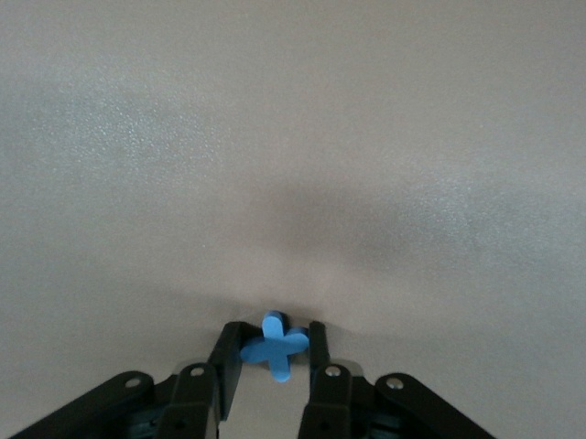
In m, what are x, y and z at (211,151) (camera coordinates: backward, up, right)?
(-0.148, 0.030, -0.035)

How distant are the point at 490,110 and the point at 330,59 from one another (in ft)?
0.23

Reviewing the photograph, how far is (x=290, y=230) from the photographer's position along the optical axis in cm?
15.2

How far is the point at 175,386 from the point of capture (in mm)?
115

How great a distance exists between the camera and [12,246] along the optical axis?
0.15 meters

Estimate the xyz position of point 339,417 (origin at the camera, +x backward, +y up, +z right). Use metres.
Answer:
(-0.088, -0.049, 0.011)

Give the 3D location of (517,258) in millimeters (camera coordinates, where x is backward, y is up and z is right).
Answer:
(-154, -15, 97)

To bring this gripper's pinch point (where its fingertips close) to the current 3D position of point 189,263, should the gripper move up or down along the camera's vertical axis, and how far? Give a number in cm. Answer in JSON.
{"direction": "up", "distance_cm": 4.5}

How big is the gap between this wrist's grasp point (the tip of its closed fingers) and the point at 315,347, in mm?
35

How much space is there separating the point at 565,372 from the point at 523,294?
0.141 ft

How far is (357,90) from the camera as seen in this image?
145mm

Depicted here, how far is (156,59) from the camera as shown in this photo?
0.469 ft

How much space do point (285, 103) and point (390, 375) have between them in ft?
0.36

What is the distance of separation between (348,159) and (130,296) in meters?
0.11

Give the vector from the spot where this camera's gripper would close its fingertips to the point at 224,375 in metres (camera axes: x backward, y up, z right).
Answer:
(0.039, 0.008, -0.015)

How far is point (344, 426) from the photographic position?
8.5cm

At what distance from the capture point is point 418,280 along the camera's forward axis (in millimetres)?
155

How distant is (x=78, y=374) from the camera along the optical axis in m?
0.16

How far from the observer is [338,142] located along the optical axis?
14.8 cm

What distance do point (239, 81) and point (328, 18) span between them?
0.04m

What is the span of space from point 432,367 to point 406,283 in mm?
41

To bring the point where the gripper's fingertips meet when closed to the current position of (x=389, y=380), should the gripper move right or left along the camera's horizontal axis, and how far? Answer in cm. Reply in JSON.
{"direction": "right", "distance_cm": 4.0}
